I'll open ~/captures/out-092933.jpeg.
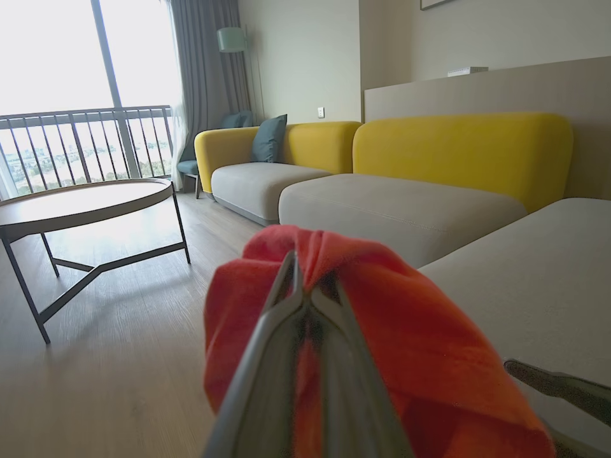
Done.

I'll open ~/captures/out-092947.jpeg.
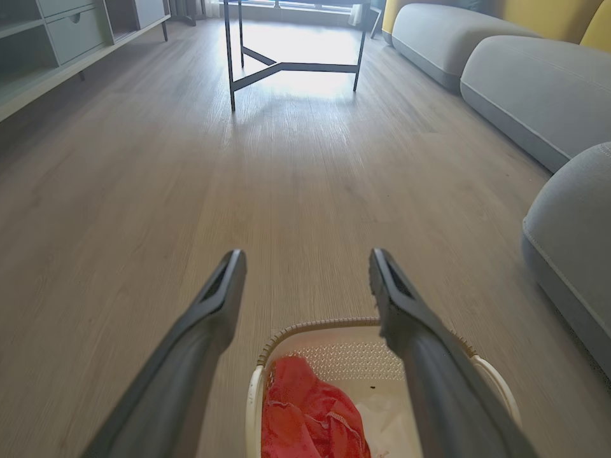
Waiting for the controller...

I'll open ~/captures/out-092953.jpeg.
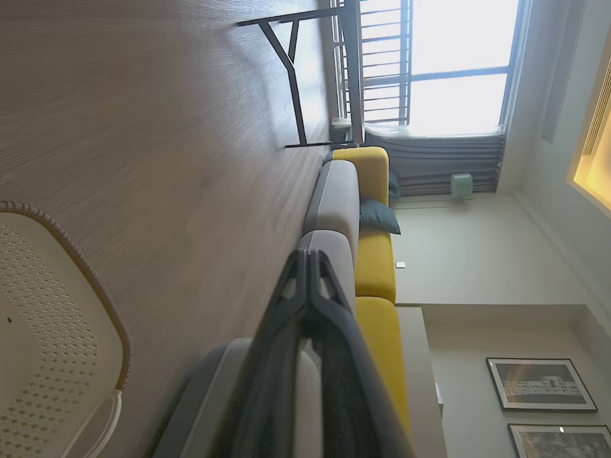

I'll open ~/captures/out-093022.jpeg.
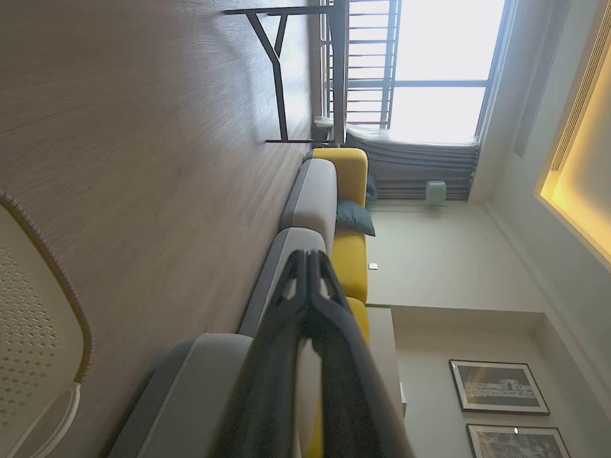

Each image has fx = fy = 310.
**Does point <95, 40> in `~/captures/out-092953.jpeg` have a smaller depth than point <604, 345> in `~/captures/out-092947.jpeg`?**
No

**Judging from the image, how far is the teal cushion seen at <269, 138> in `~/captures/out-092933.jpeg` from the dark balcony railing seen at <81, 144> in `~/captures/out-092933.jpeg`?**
6.3 ft

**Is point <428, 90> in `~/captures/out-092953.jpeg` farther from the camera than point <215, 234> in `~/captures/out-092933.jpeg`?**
Yes

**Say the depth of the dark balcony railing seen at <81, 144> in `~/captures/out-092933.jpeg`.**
9.9 ft

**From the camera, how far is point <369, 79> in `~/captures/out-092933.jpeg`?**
7.4 ft

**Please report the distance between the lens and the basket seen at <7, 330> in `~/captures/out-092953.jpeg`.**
1.4 ft

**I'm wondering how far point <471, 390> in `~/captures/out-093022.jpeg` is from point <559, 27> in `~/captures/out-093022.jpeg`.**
10.6 ft

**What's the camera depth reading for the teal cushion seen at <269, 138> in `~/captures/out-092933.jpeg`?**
8.5 ft

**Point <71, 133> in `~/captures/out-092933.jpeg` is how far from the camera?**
9.7 ft

